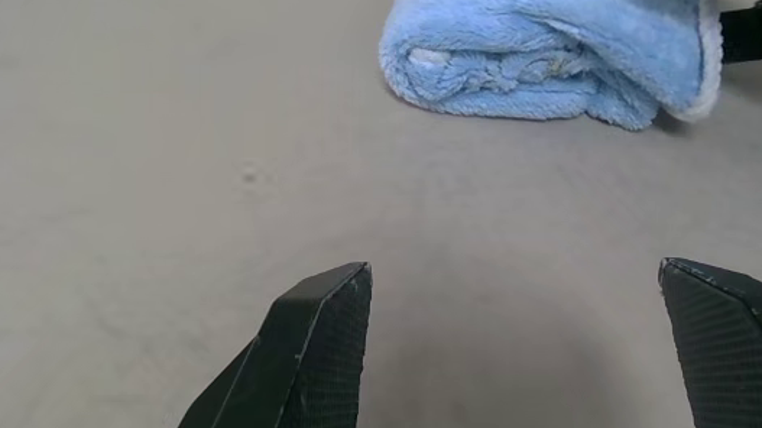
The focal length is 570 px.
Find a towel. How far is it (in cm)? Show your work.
Position in the image: (538, 10)
Edge pixels: (389, 18), (717, 12)
Size in the image = √((717 - 389)² + (18 - 12)²) = 328 px
Physical size ≈ 13.8 cm
Depth = focal length × physical size / size in the image = 570 × 13.8 / 328 = 24.0 cm
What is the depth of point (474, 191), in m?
0.224
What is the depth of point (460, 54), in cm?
23.7
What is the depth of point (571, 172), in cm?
23.7
